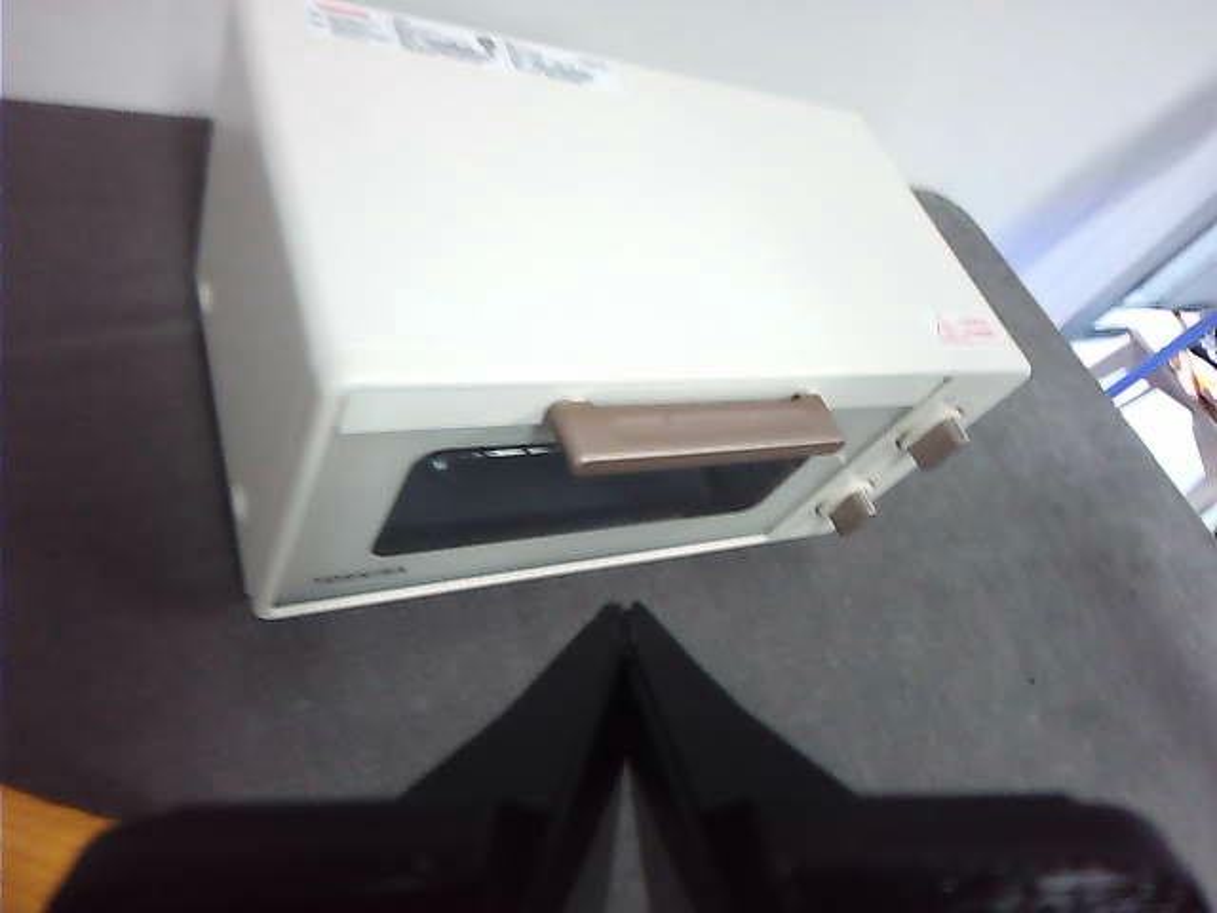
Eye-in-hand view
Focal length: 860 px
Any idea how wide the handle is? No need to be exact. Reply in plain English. It measures about 1 in.
